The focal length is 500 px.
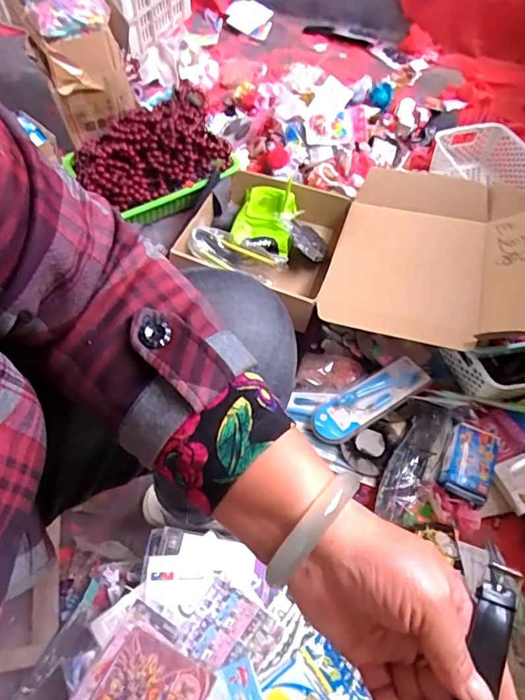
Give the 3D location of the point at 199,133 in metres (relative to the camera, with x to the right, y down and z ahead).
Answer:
(-0.138, -0.474, 1.097)

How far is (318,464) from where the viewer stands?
27.9cm

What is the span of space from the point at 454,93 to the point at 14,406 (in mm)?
1438

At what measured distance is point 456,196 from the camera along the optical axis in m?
1.02

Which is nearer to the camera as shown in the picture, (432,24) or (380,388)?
(380,388)

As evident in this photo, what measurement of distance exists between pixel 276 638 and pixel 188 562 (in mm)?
139

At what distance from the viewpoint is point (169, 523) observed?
678 mm

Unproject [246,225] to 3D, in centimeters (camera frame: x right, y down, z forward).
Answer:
(-3.1, -24.2, 97.0)

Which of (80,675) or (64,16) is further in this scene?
(64,16)

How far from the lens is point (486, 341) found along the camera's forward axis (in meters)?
0.78

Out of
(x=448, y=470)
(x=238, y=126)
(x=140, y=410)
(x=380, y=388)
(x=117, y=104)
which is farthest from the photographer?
(x=238, y=126)

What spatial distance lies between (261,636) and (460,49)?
175.4 centimetres

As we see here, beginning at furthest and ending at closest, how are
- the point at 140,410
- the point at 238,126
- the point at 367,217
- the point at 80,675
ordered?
the point at 238,126
the point at 367,217
the point at 80,675
the point at 140,410

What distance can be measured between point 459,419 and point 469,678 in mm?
579

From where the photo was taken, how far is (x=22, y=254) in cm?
25.0

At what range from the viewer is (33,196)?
0.25 metres

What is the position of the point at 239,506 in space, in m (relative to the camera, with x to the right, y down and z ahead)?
(-0.013, 0.087, 0.277)

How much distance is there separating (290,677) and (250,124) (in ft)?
3.64

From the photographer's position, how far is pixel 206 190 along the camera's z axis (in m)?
1.04

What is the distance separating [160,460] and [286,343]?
14.4 centimetres

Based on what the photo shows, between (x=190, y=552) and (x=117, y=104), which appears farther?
(x=117, y=104)

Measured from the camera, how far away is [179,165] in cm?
104.2

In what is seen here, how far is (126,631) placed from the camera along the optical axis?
0.60 meters
